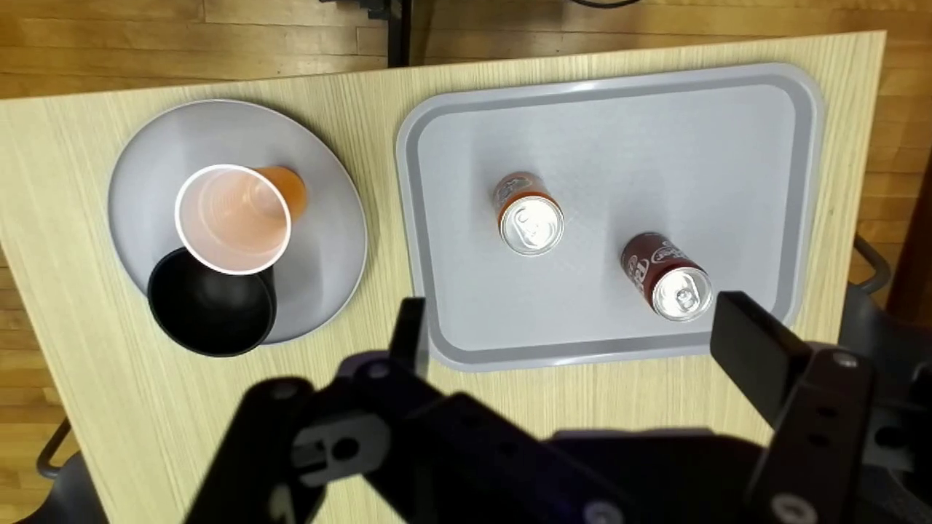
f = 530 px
What's the depth to the cup at (241, 204)? Round it. Answer in a sentence. That's 51 centimetres.
What's the actual width across the grey tray at (674, 153)? Round it. Tell me briefly. About 42 centimetres.
What's the camera's distance to the grey tray at (674, 153)? Round it. Tell me briefly. 54 centimetres.
How far is the grey plate at (212, 132) from where the picture was taken? Round it. Tell me briefly. Roughly 53 centimetres.
